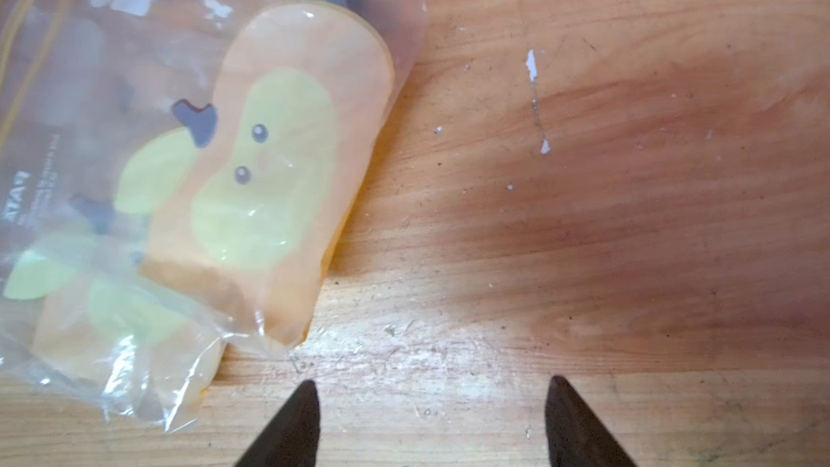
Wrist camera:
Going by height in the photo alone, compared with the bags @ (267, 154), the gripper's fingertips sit lower.
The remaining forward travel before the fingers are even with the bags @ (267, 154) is 8.5 cm.
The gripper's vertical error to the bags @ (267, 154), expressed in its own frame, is 2.5 cm up.
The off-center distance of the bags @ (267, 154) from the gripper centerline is 7.2 cm to the left.
